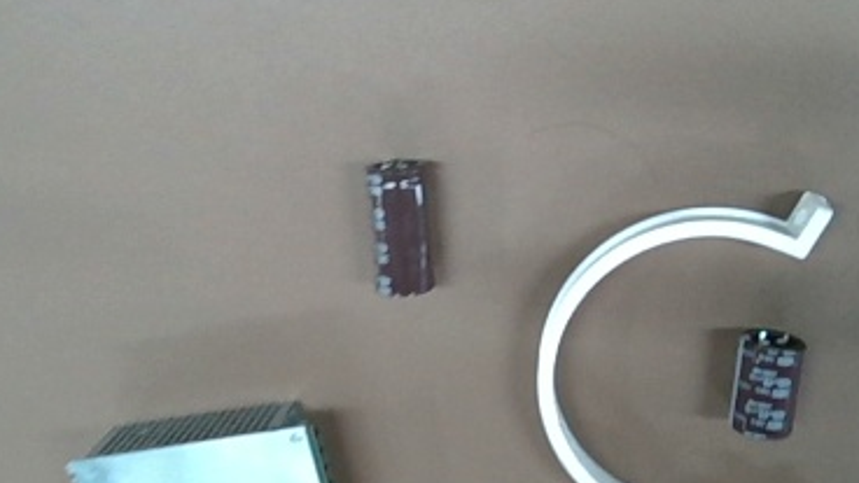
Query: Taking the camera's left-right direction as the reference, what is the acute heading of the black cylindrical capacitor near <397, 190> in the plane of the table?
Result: 86 deg
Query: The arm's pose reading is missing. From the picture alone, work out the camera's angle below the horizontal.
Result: 74 deg
